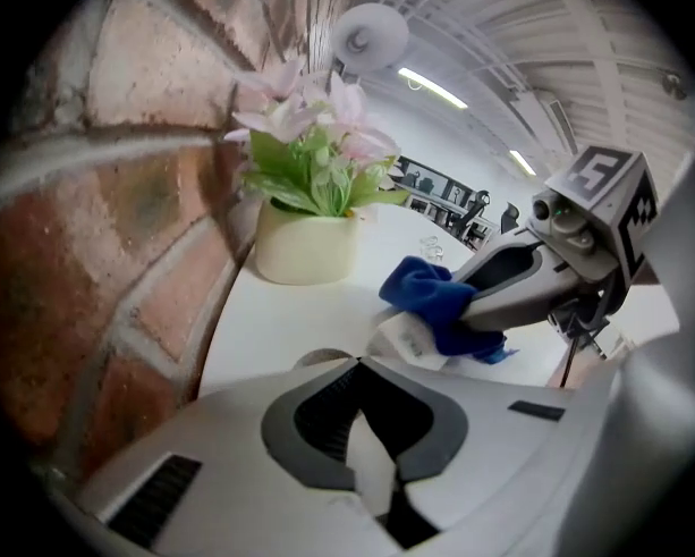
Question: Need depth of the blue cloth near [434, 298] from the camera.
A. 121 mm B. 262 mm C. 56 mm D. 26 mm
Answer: A

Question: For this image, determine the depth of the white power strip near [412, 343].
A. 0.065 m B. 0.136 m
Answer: B

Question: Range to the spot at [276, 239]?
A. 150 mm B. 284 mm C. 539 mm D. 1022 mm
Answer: A

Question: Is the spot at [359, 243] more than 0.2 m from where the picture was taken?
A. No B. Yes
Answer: B

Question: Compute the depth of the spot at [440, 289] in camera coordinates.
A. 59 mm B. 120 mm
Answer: B

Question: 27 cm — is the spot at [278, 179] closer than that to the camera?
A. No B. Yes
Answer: B

